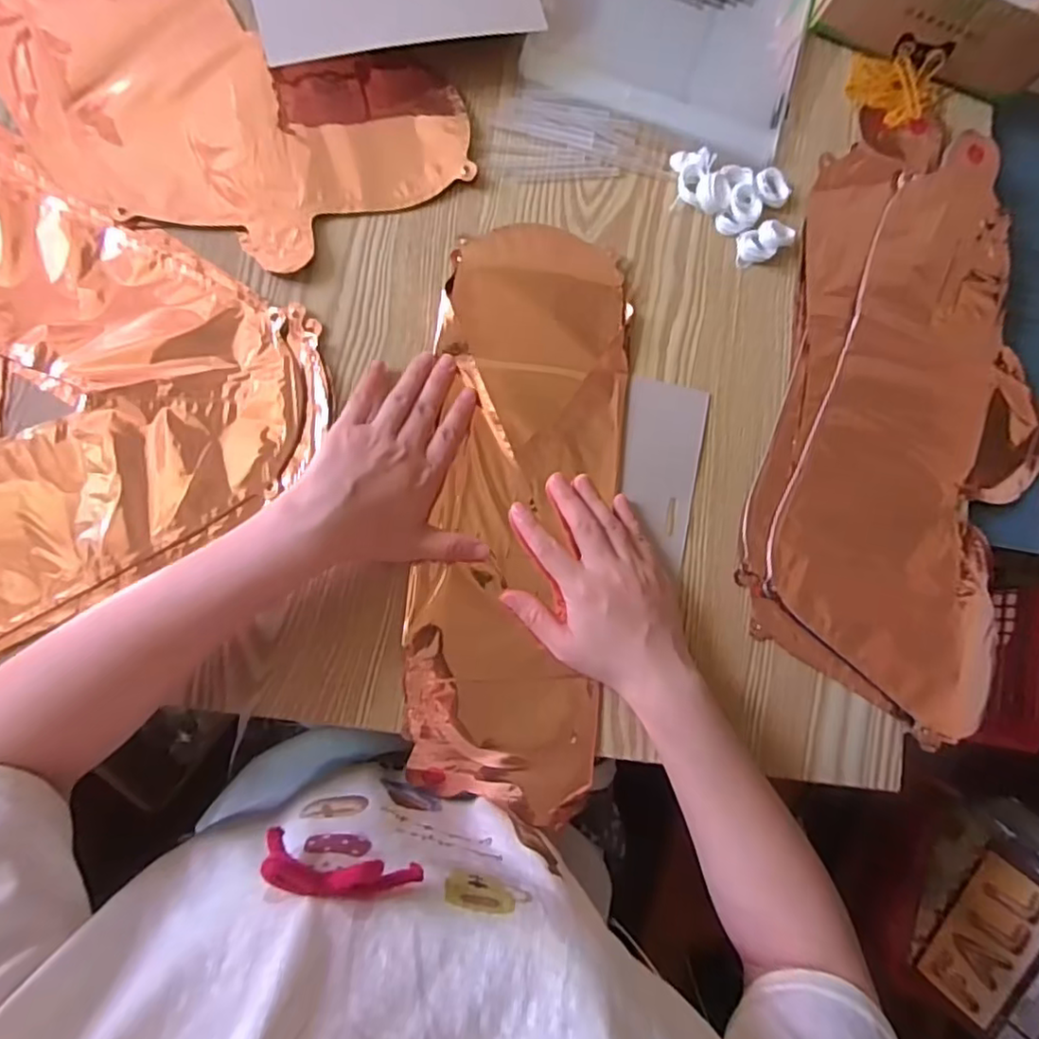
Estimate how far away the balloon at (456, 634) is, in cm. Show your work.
Opposite edges: (536, 222), (486, 799)
Physical size ≈ 40.1 cm
Size in the image = sqrt((536 - 486)^2 + (799 - 222)^2) = 579 px
Focal length ≈ 630 px
Depth = focal length * physical size / size in the image = 630 * 40.1 / 579 = 43.6 cm
